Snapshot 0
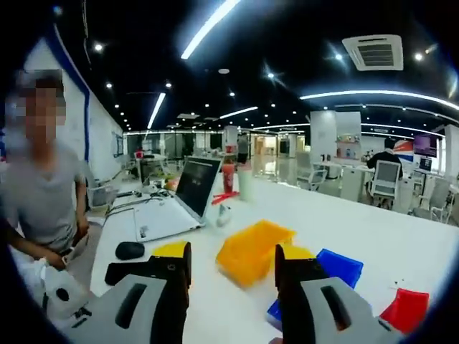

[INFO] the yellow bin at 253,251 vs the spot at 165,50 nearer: yellow bin at 253,251
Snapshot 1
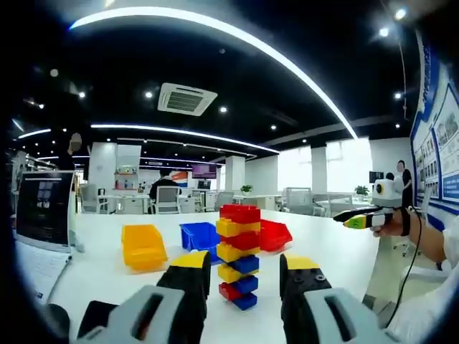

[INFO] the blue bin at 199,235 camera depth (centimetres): 50
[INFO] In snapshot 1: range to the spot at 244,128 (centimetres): 426
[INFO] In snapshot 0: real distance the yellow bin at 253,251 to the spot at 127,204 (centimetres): 74
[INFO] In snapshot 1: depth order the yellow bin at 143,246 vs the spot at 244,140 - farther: spot at 244,140
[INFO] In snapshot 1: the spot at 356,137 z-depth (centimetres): 345
